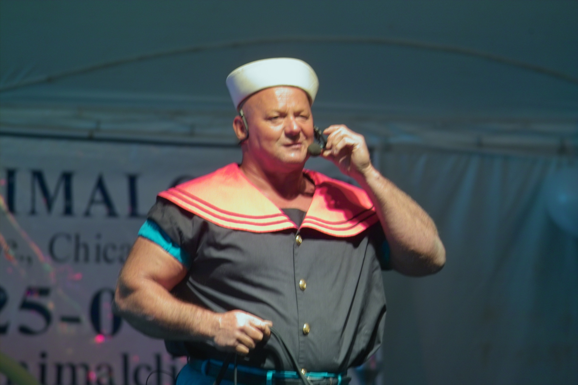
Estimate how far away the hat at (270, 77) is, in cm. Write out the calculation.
Edges: (226, 85), (318, 78)
Physical span across the view ≈ 21.7 cm
Span in the image = √((318 - 226)² + (85 - 78)²) = 92 px
Focal length ≈ 2870 px
Distance = focal length · physical span / span in the image = 2870 · 21.7 / 92 = 676.9 cm
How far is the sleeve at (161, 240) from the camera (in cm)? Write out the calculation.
Edges: (141, 226), (191, 260)
Physical span across the view ≈ 14.0 cm
Span in the image = √((191 - 141)² + (260 - 226)²) = 60 px
Distance = focal length · physical span / span in the image = 2870 · 14.0 / 60 = 669.7 cm
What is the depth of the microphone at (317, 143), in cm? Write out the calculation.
Edges: (318, 127), (310, 155)
Physical span across the view ≈ 6.8 cm
Span in the image = √((318 - 310)² + (155 - 127)²) = 29 px
Distance = focal length · physical span / span in the image = 2870 · 6.8 / 29 = 673.0 cm
